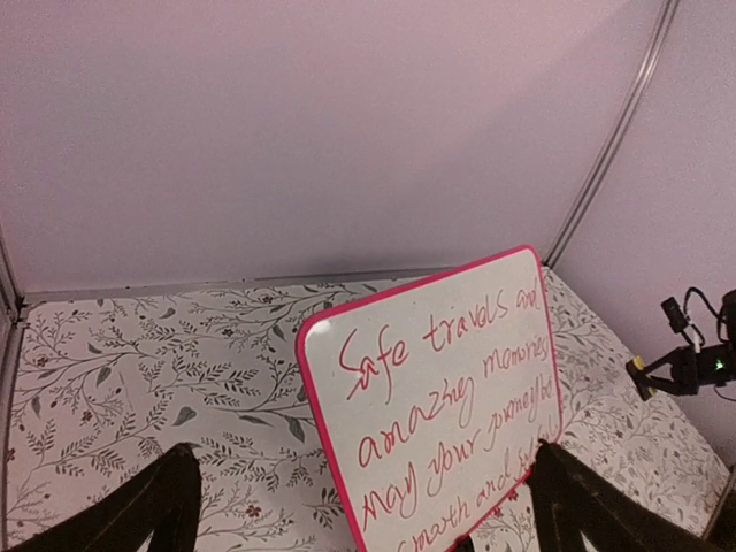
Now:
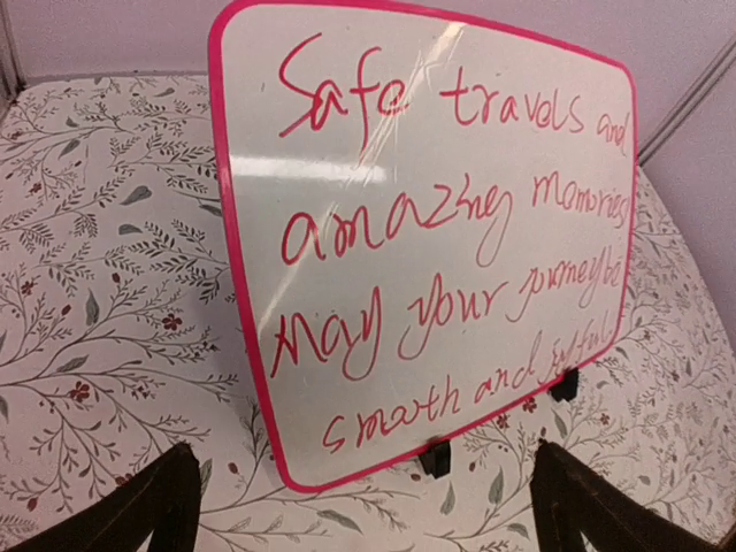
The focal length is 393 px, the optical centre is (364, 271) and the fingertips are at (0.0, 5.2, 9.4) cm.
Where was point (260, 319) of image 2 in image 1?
[353, 501]
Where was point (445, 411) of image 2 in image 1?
[461, 518]
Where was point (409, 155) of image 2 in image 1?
[413, 382]
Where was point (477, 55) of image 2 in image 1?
[439, 301]
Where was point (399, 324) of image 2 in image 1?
[425, 478]
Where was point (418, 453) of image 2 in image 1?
[452, 549]
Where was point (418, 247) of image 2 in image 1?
[427, 432]
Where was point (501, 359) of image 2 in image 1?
[487, 474]
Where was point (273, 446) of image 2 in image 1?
out of view
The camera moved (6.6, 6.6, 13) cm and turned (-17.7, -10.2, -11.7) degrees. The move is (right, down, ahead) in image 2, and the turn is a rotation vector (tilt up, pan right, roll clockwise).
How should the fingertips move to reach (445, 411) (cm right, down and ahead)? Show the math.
Match in image 1: (461, 518)
Lens distortion: too large to triangulate
Depth by eye ≈ 25.3 cm
Right of the camera ≈ 5.5 cm
Down from the camera ≈ 9.5 cm
Offset = (right, down, depth) - fingertips = (5.5, 9.5, 25.3) - (0.0, 5.2, 9.4) = (5.5, 4.3, 15.9) cm
Between the fingers? no
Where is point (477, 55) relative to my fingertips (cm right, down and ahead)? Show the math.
Match in image 1: (439, 301)
Lens distortion: too large to triangulate
Depth by eye ≈ 19.6 cm
Right of the camera ≈ 6.5 cm
Down from the camera ≈ -12.4 cm
Offset = (right, down, depth) - fingertips = (6.5, -12.4, 19.6) - (0.0, 5.2, 9.4) = (6.5, -17.6, 10.2) cm
Between the fingers? no
